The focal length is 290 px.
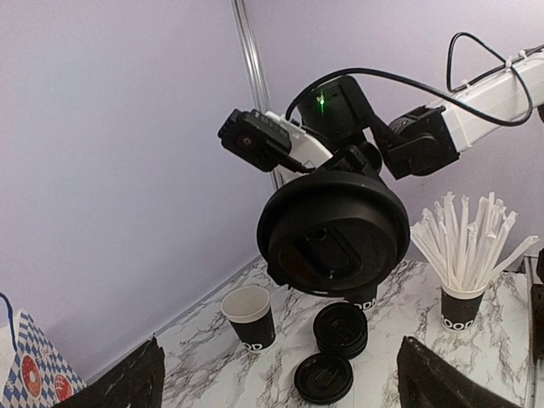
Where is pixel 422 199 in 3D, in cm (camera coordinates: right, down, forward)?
(36.2, -2.7, 65.8)

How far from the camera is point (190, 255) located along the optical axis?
69.9 centimetres

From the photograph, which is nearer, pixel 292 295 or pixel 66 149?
pixel 66 149

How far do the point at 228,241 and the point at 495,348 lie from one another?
0.687 meters

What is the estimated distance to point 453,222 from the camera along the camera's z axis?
39.0 cm

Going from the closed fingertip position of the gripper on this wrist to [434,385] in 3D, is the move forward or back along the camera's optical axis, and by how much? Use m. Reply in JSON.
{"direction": "back", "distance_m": 0.030}

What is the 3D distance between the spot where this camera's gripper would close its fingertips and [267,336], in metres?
0.427

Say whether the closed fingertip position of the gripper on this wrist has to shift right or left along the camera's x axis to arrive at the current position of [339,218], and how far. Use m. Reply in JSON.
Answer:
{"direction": "right", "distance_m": 0.028}

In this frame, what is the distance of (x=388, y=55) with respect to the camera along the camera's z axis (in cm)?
56.7

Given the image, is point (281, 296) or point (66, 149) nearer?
point (66, 149)

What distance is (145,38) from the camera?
1.816 feet

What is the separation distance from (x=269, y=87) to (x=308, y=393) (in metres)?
0.787

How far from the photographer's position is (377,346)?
0.445m

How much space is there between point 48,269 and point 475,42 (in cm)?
98.9

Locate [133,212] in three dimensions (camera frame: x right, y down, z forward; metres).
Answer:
(-0.317, 0.004, 0.580)

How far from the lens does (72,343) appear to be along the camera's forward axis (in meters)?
0.460

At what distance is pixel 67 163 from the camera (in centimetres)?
46.2

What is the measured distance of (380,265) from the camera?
14.6 cm

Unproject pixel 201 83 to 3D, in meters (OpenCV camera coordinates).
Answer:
(-0.201, -0.332, 0.689)

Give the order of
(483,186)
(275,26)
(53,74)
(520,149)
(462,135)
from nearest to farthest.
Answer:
(462,135), (53,74), (520,149), (483,186), (275,26)

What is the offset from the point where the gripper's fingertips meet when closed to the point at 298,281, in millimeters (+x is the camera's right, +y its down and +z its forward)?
(12, -10, 76)

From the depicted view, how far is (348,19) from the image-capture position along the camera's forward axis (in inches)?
22.92

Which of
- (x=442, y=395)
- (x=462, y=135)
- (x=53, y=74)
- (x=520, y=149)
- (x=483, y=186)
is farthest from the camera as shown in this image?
(x=483, y=186)

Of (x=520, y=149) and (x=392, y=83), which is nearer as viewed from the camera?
(x=520, y=149)

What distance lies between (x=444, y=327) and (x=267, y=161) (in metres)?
0.448

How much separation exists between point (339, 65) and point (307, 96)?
47.8 cm
